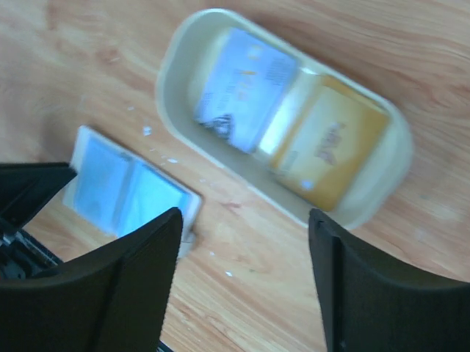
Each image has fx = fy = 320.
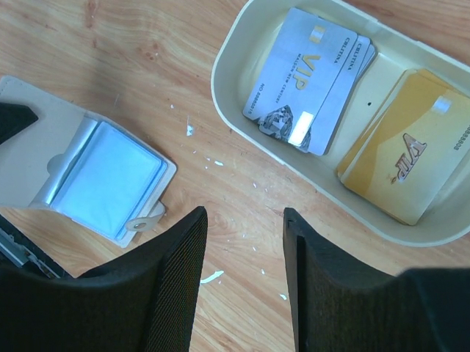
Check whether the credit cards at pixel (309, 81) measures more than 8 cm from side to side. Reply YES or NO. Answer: NO
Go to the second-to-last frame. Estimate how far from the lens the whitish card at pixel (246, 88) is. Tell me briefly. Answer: Looks like 25.9 cm.
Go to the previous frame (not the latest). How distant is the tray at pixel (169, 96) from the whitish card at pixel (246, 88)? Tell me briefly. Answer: Best guess: 6.5 cm.
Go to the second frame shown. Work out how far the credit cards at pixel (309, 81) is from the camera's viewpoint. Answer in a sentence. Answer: That's 22.6 cm.
